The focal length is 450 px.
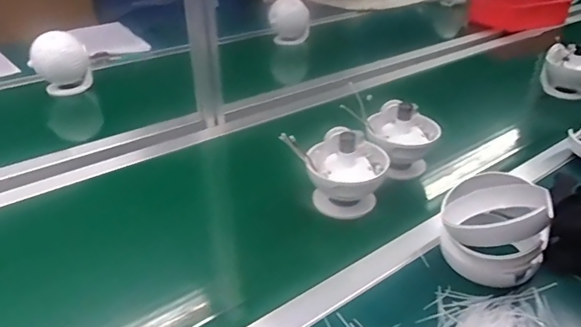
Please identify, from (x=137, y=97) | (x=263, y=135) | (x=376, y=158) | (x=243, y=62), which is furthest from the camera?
(x=243, y=62)

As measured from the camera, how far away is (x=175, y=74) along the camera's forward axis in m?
1.230

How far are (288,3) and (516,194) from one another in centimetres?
92.9

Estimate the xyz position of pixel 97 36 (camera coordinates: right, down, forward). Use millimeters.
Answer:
(-583, -385, 1365)

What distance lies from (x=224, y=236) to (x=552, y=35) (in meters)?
1.103

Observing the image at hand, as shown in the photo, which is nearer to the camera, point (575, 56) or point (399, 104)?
point (399, 104)

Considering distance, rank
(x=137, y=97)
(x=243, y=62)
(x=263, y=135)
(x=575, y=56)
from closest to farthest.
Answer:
(x=263, y=135), (x=575, y=56), (x=137, y=97), (x=243, y=62)

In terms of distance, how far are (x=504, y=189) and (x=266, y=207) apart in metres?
0.540

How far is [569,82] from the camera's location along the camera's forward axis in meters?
0.991

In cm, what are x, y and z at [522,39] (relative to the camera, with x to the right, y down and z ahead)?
(66.1, -35.2, 128.6)

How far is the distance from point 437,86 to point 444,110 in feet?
0.320

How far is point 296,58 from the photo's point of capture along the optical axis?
138.8cm

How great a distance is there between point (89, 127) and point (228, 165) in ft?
1.307

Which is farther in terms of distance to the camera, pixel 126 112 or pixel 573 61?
pixel 126 112

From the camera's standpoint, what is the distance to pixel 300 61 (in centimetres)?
140.2

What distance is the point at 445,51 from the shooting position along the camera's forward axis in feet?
4.075

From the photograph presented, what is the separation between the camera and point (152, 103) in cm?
127.2

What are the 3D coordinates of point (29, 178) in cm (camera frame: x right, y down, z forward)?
(-48.9, 2.8, 84.6)

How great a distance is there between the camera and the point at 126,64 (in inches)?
47.58

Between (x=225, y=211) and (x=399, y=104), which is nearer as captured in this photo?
(x=399, y=104)

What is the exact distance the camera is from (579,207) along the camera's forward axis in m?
0.545

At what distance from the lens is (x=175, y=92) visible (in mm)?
1258

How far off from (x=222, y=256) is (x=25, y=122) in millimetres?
563
